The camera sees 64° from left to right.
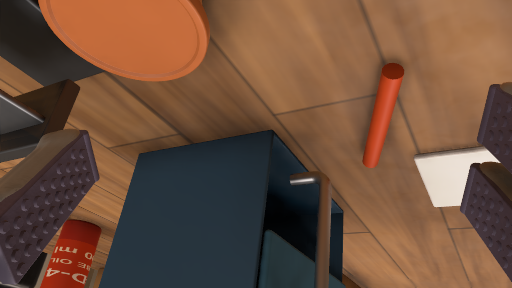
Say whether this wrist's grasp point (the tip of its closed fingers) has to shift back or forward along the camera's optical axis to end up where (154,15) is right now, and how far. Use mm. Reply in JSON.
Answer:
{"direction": "forward", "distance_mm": 115}

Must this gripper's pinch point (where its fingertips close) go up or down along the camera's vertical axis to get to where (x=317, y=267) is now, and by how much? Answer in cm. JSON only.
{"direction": "down", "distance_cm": 10.1}

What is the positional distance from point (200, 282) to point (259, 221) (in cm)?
7.3

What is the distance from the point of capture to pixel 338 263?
524 mm

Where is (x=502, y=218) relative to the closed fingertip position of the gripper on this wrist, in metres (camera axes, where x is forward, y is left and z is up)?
(-0.020, -0.059, -0.017)

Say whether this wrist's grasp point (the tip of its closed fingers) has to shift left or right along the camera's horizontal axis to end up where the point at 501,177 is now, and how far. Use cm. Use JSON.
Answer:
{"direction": "right", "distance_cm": 6.4}

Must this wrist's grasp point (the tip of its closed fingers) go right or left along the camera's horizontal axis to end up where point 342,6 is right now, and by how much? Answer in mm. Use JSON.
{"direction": "right", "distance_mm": 49}

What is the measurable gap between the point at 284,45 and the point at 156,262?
0.236 meters

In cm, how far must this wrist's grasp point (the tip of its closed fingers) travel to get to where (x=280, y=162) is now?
32.2

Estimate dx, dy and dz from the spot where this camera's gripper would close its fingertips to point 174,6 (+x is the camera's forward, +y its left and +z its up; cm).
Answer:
(10.6, 5.5, 8.3)

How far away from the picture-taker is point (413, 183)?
0.466 m

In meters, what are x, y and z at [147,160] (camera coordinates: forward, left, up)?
(0.470, 0.125, -0.019)

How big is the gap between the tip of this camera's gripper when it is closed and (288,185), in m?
0.375

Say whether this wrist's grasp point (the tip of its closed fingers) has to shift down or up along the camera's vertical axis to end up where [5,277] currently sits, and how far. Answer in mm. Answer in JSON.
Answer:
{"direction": "down", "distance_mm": 28}

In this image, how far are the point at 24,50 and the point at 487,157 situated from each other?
412mm

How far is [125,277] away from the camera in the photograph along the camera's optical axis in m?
0.398

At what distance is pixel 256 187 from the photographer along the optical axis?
0.375 m

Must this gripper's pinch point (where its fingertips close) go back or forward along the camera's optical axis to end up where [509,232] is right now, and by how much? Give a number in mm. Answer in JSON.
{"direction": "back", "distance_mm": 22}

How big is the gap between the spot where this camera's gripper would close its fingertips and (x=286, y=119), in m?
0.256

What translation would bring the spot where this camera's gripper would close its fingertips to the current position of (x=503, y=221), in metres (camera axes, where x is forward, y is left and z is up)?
(-0.020, -0.059, -0.018)
